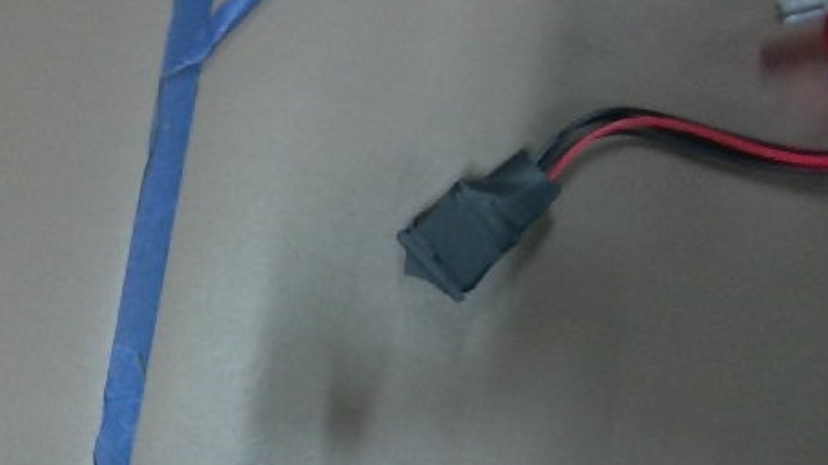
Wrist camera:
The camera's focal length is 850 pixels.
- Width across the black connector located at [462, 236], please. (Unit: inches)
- Approximately 0.7 in.
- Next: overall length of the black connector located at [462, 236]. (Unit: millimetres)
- Roughly 37 mm at its longest.
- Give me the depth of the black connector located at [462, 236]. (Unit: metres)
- Maybe 0.191 m.
